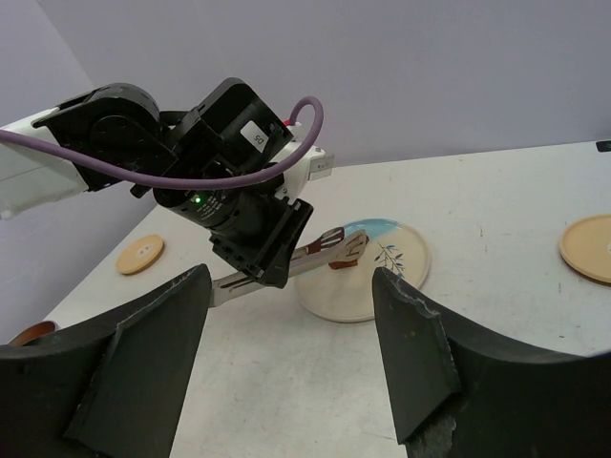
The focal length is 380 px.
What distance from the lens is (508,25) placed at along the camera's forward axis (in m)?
0.568

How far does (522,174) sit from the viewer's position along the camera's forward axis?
61.9 centimetres

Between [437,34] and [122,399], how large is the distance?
69.4cm

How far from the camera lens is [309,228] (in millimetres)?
703

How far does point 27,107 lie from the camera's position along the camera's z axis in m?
0.806

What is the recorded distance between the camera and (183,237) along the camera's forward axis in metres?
0.842

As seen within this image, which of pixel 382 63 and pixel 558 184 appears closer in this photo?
pixel 558 184

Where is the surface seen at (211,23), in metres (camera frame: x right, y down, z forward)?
(-0.187, -0.419, 0.734)

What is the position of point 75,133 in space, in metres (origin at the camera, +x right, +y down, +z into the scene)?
(-0.162, -0.071, 0.260)

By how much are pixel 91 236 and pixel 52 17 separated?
51.2cm

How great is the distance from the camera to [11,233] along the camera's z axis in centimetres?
77.8

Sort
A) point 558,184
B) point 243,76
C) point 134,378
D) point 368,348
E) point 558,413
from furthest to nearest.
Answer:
point 243,76 > point 558,184 > point 368,348 > point 134,378 > point 558,413

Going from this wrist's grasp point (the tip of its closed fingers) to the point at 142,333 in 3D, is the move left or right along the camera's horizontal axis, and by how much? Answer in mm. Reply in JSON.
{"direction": "left", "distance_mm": 33}

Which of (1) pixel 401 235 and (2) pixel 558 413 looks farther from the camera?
(1) pixel 401 235

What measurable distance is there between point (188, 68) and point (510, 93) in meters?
0.650

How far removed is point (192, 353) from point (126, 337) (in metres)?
0.050

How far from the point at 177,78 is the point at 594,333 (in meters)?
0.887

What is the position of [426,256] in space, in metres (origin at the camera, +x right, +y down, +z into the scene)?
(0.174, 0.031, 0.539)

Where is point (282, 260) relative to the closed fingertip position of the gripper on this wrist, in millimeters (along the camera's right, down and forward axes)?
(-20, 13, 273)

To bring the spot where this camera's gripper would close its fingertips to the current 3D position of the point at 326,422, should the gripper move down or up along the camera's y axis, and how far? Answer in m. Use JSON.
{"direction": "down", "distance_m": 0.189}

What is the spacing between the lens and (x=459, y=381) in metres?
0.068

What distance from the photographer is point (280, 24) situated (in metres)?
0.689

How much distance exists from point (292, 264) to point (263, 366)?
14.0cm

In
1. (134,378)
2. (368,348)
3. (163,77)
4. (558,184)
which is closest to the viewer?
(134,378)

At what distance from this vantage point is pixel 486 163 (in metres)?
0.674

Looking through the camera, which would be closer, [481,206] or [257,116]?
[257,116]

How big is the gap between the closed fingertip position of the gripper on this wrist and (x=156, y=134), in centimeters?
19.0
